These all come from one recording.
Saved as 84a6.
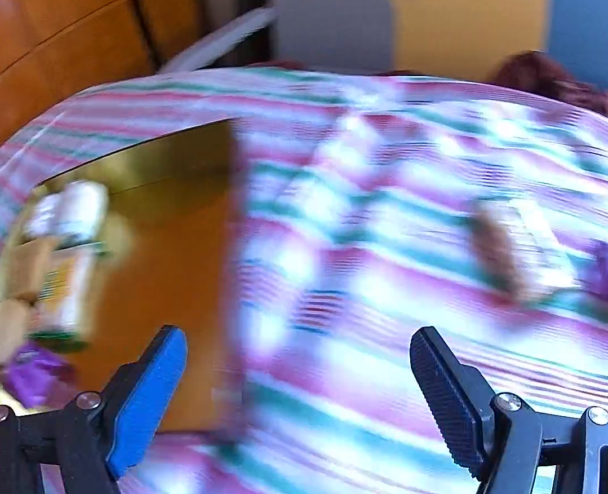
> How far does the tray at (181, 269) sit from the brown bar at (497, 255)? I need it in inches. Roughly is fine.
10
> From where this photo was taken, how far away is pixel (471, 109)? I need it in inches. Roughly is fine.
13
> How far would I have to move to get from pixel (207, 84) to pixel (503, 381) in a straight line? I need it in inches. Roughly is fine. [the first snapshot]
21
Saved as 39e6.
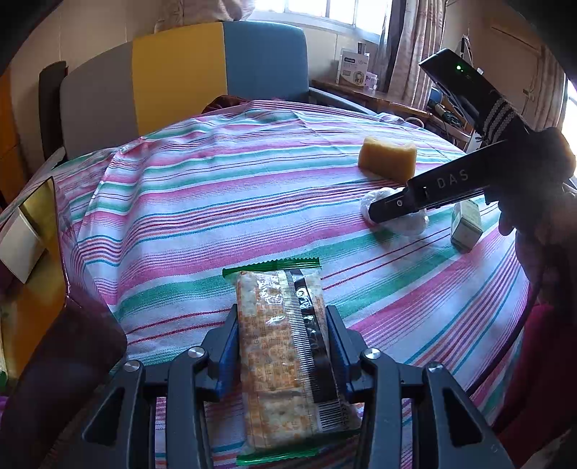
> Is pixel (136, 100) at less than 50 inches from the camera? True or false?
true
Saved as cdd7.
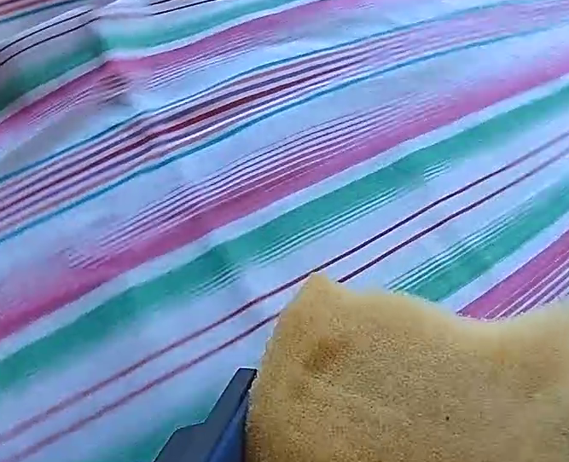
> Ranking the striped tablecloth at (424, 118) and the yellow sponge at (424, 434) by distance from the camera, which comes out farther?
striped tablecloth
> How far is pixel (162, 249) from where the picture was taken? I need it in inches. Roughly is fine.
7
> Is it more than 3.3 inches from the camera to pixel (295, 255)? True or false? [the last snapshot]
true
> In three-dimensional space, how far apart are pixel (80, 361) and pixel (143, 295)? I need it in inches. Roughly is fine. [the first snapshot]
3
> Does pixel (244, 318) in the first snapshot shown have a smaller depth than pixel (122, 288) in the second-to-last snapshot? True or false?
false
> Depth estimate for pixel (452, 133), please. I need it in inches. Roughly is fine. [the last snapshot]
8
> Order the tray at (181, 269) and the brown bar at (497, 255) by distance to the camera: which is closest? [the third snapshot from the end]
brown bar
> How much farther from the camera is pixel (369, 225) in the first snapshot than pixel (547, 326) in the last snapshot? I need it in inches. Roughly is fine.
6
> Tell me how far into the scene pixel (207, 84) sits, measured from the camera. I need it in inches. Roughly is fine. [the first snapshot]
19
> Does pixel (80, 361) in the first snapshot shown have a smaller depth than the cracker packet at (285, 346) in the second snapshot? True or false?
false
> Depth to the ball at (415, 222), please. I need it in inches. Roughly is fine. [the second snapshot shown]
6
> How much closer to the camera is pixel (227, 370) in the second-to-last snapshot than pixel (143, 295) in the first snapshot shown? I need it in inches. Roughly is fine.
7
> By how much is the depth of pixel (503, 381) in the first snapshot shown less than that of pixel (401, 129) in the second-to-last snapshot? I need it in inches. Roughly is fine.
11
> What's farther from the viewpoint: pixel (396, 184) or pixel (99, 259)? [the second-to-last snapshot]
pixel (396, 184)
